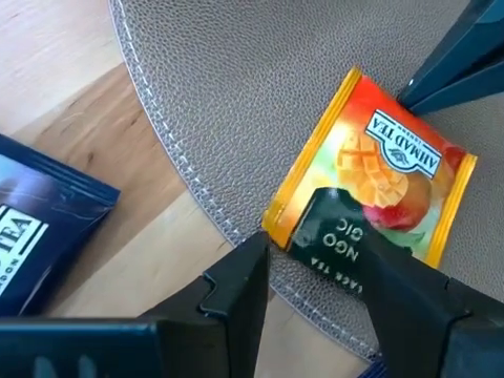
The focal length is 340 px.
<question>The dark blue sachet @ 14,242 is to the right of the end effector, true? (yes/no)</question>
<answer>no</answer>
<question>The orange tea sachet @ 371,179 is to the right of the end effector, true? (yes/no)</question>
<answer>yes</answer>
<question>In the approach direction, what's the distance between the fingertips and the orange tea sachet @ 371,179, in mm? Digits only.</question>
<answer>23</answer>
